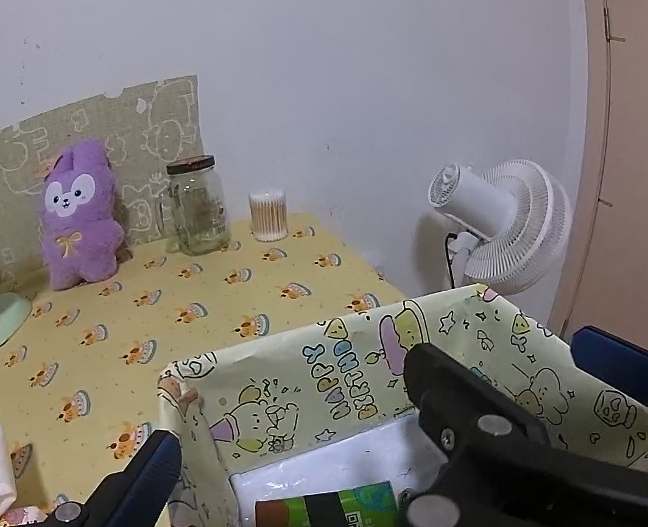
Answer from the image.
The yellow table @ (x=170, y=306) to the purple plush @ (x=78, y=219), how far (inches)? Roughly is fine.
9 in
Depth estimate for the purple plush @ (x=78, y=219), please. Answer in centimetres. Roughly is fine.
46 cm
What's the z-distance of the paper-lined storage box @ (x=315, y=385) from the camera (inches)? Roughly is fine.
7 in
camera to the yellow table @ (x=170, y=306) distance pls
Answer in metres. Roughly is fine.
0.41 m
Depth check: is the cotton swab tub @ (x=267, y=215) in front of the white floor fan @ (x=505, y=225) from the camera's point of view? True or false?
True
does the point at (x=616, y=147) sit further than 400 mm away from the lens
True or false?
True
